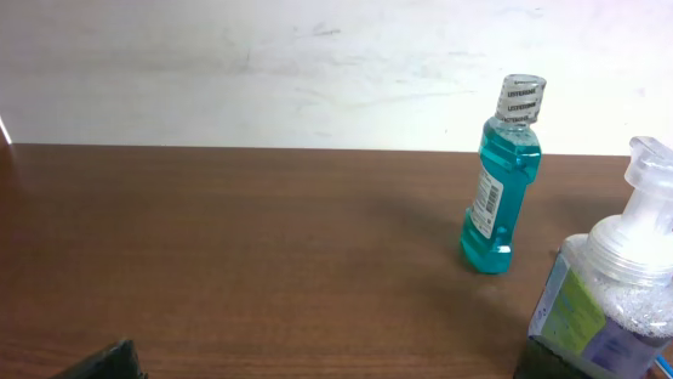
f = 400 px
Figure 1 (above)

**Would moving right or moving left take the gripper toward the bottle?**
Right.

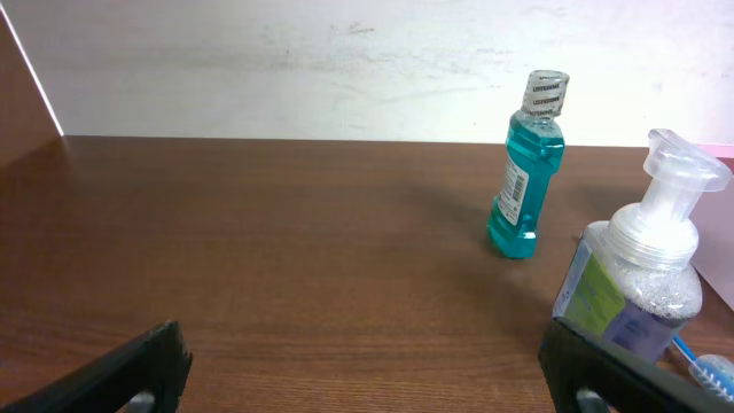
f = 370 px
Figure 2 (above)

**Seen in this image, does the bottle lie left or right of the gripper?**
Right.

